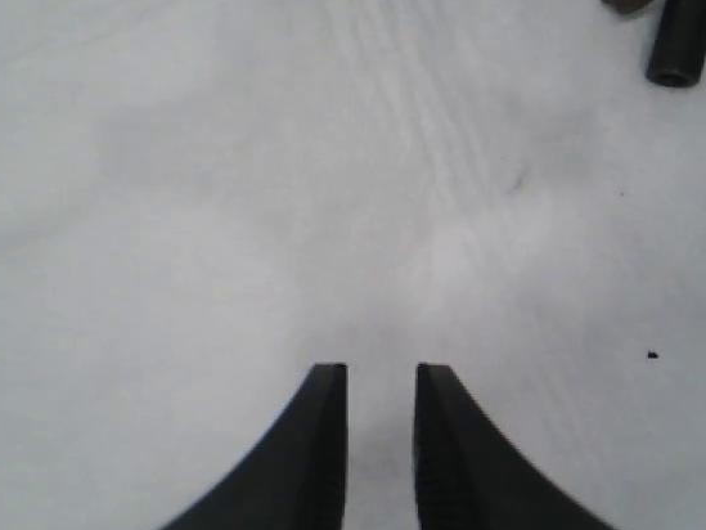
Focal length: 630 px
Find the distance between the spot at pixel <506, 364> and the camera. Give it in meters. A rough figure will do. 0.24 meters.
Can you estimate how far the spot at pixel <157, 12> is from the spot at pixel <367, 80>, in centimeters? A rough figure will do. 8 centimeters.
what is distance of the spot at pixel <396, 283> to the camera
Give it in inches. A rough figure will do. 9 inches.
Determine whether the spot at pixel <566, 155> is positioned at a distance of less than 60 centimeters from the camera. Yes.
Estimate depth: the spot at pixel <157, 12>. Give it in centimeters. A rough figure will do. 23 centimeters.
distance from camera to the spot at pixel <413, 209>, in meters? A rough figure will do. 0.23 meters.
